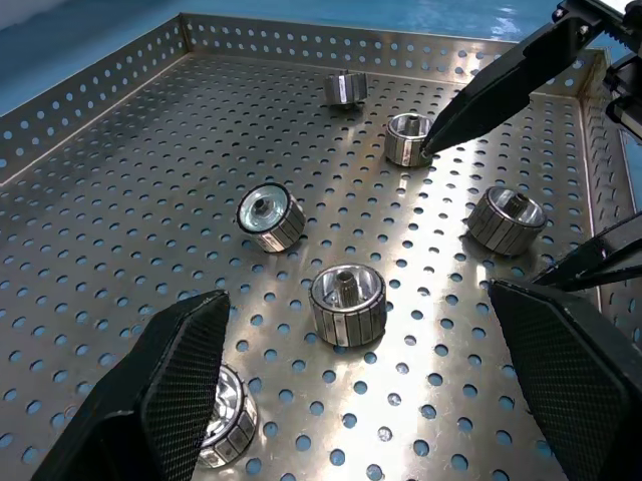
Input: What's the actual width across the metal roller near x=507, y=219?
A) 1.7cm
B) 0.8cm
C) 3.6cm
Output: C)
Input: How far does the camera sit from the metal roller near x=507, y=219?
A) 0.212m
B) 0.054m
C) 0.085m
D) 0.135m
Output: A)
